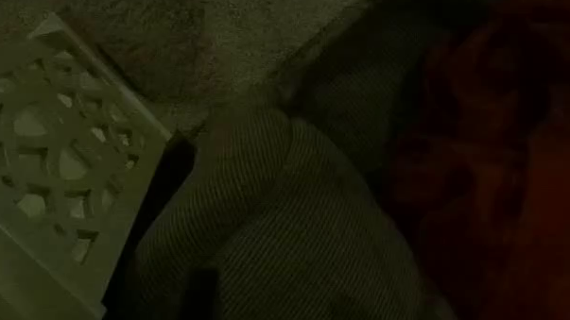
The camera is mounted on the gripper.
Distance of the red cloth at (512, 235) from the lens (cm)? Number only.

72.5

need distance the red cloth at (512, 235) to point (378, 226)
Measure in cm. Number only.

13.9

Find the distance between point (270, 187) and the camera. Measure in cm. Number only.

68.4

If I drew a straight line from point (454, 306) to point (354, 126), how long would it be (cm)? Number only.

23.7

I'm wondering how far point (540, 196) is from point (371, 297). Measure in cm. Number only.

21.6

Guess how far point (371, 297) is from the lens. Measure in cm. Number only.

67.0

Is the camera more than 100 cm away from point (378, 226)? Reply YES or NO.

NO.

